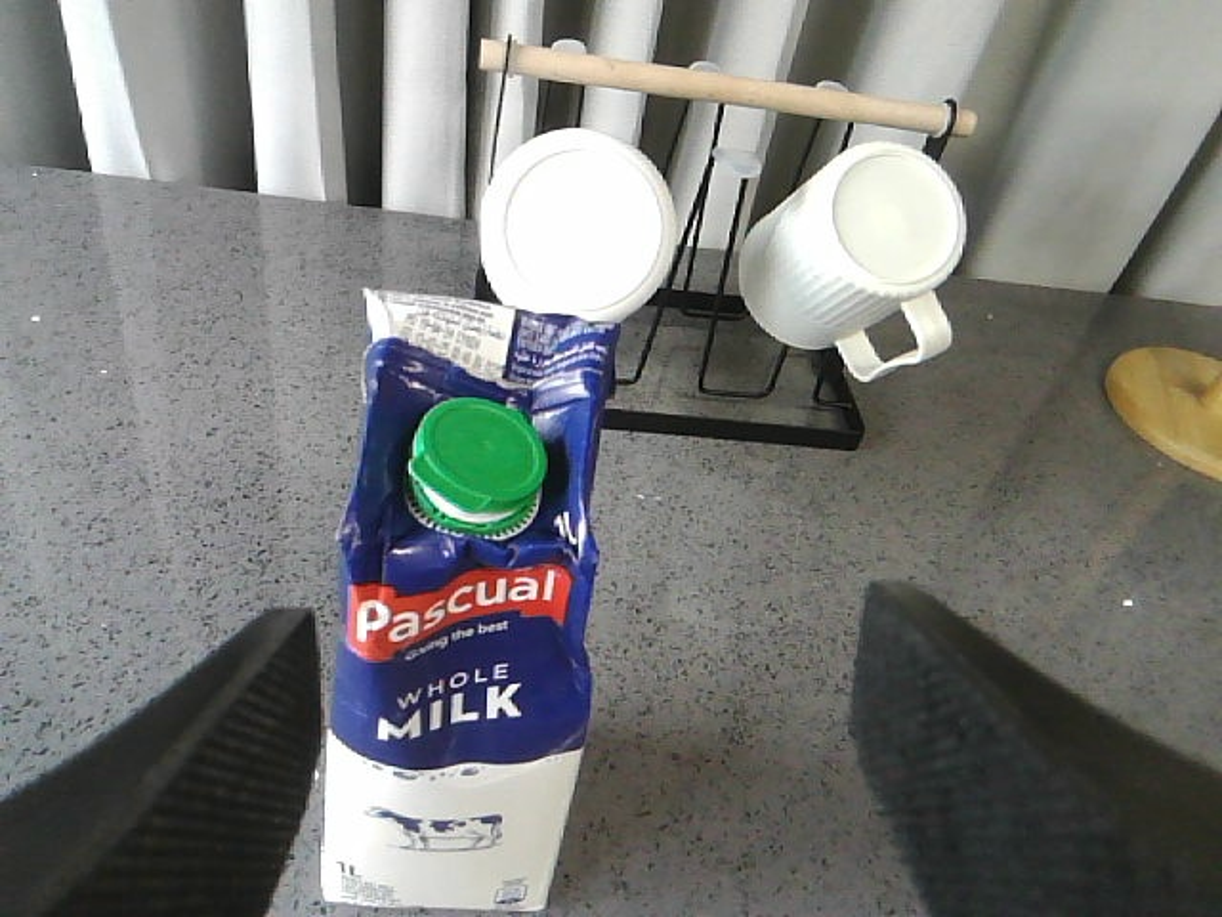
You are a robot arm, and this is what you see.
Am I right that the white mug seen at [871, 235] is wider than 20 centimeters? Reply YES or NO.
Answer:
NO
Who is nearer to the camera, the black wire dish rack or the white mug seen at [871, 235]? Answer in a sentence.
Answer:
The white mug sits closer.
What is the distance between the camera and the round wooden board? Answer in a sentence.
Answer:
I'd say 62.4 centimeters.
